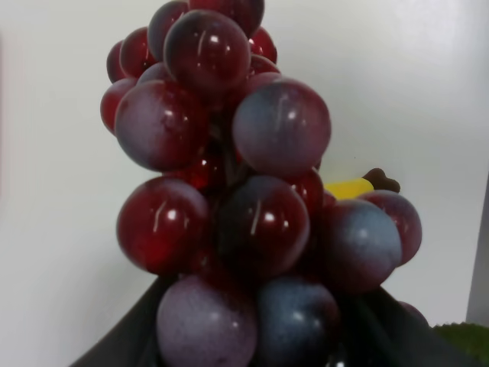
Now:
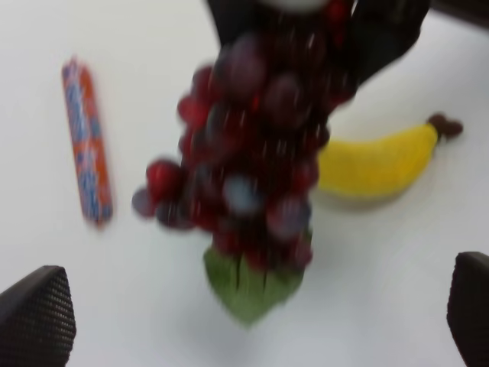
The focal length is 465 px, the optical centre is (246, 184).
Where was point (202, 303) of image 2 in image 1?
[86, 336]
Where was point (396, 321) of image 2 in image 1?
out of view
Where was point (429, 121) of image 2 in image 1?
[367, 177]
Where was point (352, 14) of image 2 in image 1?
moved
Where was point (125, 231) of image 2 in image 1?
[4, 237]
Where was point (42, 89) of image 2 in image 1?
out of view
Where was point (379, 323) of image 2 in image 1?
out of view
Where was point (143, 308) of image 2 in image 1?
[11, 333]
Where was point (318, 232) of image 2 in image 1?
hidden
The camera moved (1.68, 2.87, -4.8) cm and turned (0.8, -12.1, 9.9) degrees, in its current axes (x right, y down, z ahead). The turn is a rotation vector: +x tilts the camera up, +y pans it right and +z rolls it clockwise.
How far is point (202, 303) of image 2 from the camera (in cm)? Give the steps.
In image 1: (86, 336)
Lens distortion: small
With the camera's turn undone = (86, 336) rotated by (-0.8, 12.1, -9.9) degrees = (216, 353)
Parallax in y = 353 - 303 = 50 px
Pixels from centre = 353 - 184 = 169 px
Depth = (focal length * move down - pixels from centre * move ahead) / parallax = (465 * 2.87 - 169 * (-4.8)) / 50 = (1334.55 - (-811.2)) / 50 = 2145.75 / 50 = 42.9 cm
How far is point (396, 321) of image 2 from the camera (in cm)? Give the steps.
In image 1: out of view, so can't triangulate
Depth ~ 39.4 cm
